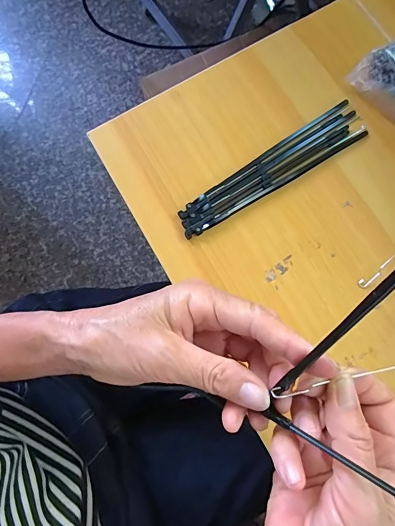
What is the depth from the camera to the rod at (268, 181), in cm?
32.8
